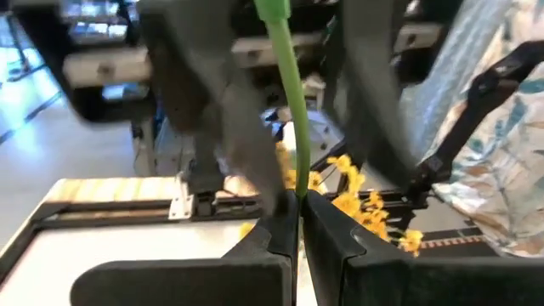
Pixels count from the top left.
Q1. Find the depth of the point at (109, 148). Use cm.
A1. 246.8 cm

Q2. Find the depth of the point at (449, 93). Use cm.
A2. 234.3 cm

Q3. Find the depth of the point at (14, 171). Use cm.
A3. 206.3 cm

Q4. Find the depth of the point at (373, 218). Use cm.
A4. 41.4 cm

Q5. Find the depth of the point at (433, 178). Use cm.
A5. 74.5 cm

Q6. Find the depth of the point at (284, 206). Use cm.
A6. 9.0 cm

